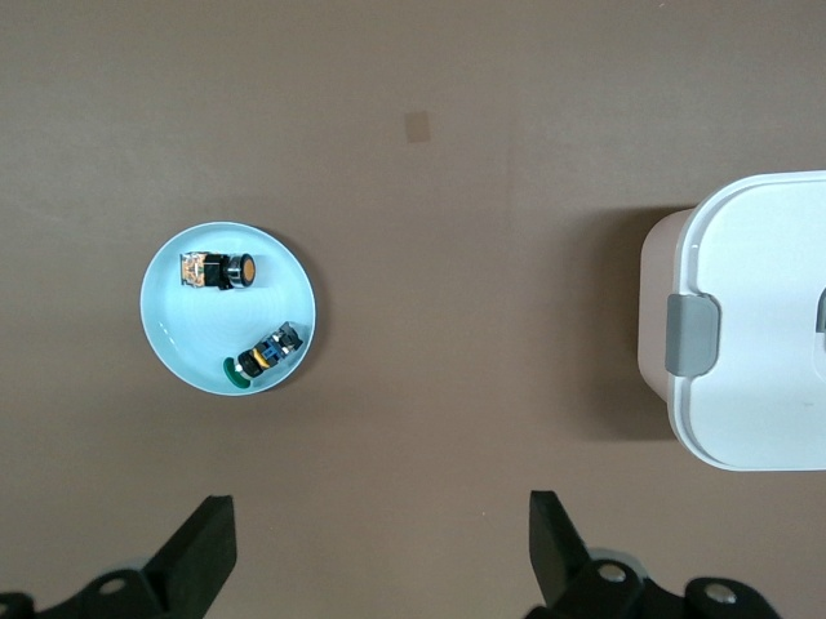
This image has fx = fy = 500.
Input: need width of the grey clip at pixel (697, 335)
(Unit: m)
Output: Just about 0.037 meters.
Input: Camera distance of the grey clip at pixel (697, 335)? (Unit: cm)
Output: The grey clip at pixel (697, 335) sits about 37.8 centimeters away.
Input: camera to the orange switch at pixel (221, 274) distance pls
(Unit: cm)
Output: 50.4 centimeters from the camera.
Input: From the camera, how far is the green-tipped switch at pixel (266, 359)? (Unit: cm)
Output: About 51.0 centimeters.
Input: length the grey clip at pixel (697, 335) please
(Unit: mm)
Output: I'd say 65 millimeters.
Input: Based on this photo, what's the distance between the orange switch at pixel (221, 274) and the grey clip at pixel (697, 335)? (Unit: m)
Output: Somewhere around 0.434 meters.
